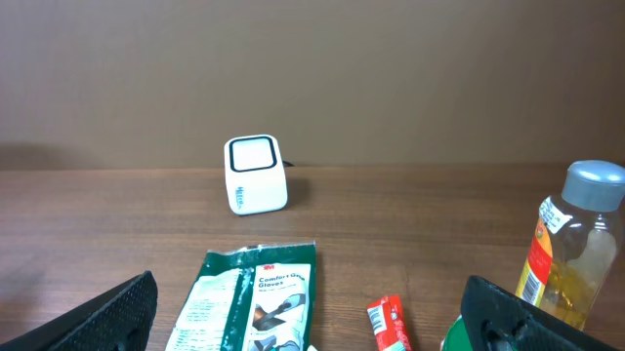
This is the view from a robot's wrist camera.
Q1. teleop check: sideways distance from claw to the thin red packet (cm)? Count right as positive.
A1. 6.8

Q2. Does the end effector have to travel left to line up with the yellow-labelled bottle? Reply YES or NO.
A2. NO

Q3. How far ahead, along the approach direction, is the thin red packet from the gripper fingers (cm)?
A3. 13.8

Q4. how far is the thin red packet off the gripper line vertically in the hand cam
I need it in cm. Positive means up.
A4. -16.1

Q5. Distance the end effector must still advance to come level with the yellow-labelled bottle (cm)?
A5. 10.8

